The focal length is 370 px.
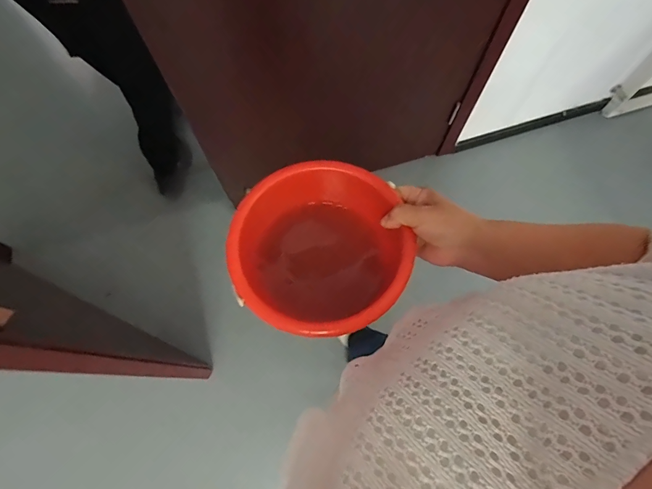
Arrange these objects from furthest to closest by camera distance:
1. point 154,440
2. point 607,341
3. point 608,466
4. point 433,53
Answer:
point 433,53
point 154,440
point 607,341
point 608,466

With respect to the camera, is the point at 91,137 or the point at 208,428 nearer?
the point at 208,428

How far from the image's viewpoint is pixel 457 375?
234 millimetres

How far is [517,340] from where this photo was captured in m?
0.231

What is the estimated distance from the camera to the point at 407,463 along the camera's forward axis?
20.2 centimetres

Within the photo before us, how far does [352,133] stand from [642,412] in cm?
131.9

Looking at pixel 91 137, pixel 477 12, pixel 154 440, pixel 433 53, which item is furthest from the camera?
pixel 91 137

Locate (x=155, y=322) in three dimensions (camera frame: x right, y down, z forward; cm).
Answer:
(-63.5, 29.2, 137.6)

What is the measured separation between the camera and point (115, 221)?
55.43 inches

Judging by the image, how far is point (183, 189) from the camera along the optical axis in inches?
59.92

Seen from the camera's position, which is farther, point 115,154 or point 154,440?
point 115,154

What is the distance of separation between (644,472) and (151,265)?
1.528 meters

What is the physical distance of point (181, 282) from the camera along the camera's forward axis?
1.478 metres

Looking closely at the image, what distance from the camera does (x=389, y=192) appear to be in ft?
1.347

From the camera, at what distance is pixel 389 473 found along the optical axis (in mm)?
201

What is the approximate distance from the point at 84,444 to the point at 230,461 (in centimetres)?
26.9

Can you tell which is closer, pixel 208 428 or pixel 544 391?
pixel 544 391

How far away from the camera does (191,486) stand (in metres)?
0.691

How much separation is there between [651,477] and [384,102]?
132.6cm

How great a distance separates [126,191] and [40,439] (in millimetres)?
1025

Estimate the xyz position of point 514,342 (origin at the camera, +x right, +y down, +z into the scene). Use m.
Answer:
(0.119, 0.062, 0.232)

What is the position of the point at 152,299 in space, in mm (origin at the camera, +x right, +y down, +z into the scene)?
(-664, 209, 1413)

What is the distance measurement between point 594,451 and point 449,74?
1.308 meters
